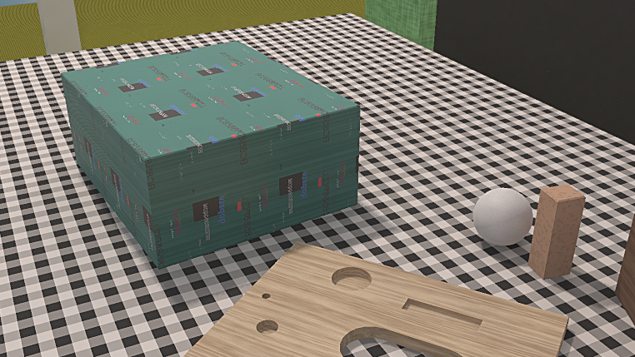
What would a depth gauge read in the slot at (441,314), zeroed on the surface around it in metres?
Approx. 0.004 m
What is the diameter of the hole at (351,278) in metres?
Approx. 0.025 m
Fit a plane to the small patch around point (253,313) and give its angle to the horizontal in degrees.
Approx. 0 deg
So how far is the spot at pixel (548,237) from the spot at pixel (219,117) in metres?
Approx. 0.230 m
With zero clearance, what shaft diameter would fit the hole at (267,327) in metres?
Approx. 0.013 m
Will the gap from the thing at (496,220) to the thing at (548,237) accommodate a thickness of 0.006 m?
Yes
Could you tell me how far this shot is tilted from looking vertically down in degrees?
Approx. 62 deg
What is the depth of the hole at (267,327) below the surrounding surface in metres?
Approx. 0.005 m
